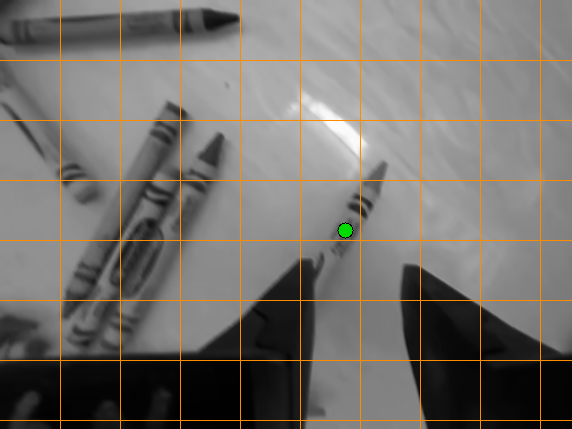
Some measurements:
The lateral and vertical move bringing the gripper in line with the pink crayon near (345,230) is 0.3 cm left and 0.3 cm up.
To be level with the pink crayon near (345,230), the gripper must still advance 2.9 cm.
